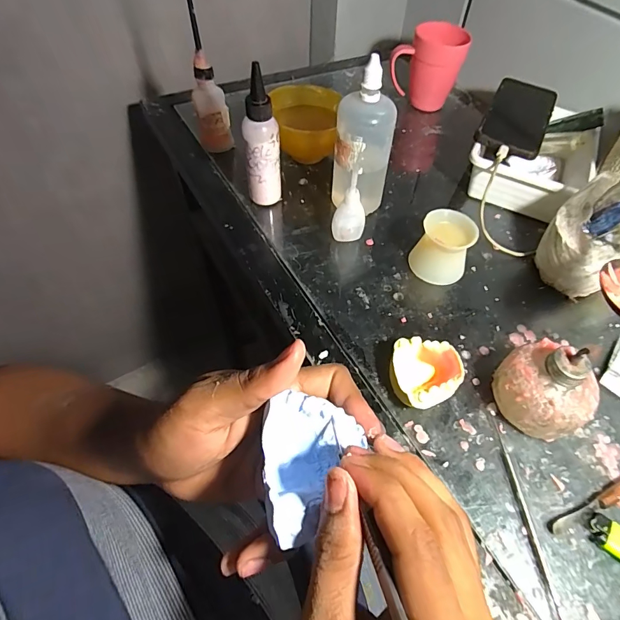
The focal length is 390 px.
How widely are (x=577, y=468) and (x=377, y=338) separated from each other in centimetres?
19.9

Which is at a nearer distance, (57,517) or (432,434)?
(57,517)

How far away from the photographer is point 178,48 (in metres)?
0.660

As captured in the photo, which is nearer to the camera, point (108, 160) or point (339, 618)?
point (339, 618)

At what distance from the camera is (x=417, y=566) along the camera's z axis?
148 millimetres

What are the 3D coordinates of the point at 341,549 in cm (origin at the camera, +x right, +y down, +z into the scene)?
(1.4, 10.1, 16.5)

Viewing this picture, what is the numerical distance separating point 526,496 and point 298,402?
0.219 m

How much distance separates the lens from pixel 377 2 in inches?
27.08

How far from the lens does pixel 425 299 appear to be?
1.326ft

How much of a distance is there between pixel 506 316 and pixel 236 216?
32.1 cm

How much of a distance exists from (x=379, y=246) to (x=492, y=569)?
315mm

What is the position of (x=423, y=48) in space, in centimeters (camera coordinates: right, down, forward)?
(16.0, -36.1, 53.7)

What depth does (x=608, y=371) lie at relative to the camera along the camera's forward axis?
1.137 feet

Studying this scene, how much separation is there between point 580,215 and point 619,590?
0.318 meters

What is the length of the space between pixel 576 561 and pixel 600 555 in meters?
0.020

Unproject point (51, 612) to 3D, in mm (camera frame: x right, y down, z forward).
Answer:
(-123, 146, 200)

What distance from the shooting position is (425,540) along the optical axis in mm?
154

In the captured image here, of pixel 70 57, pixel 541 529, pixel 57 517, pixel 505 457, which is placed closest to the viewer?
pixel 57 517

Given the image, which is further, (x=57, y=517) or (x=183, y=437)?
(x=57, y=517)

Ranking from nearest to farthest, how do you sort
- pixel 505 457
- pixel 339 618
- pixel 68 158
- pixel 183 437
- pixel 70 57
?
pixel 339 618 < pixel 183 437 < pixel 505 457 < pixel 70 57 < pixel 68 158

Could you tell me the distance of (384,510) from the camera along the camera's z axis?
163 mm

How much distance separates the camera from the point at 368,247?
44.4cm

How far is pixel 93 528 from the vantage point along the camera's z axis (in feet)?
0.805
